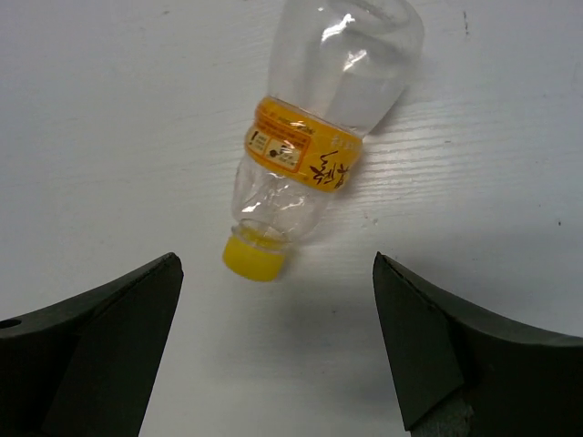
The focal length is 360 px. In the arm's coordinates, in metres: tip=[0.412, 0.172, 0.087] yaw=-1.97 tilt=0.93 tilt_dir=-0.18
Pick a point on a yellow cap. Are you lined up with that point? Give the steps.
Yellow cap: at (251, 259)
Spot straight below the gripper: (312, 253)
Offset right in the image ≈ -0.025 m
Offset up in the image ≈ -0.002 m
Image right, in the arm's axes = (cos(yaw), sin(yaw)) = (cos(-1.97), sin(-1.97)) = (-0.389, -0.921)
Image up, in the arm's axes = (-sin(yaw), cos(yaw)) = (0.921, -0.389)
Move = offset right * image right + offset up * image up = -0.025 * (-0.389, -0.921) + (-0.002) * (0.921, -0.389) = (0.008, 0.024) m
Target = tip + move = (0.412, 0.172) + (0.008, 0.024) = (0.420, 0.196) m
Length of the move = sqrt(0.008^2 + 0.024^2) = 0.025 m
Lined up (within 0.02 m)? 0.025 >= 0.02, so no
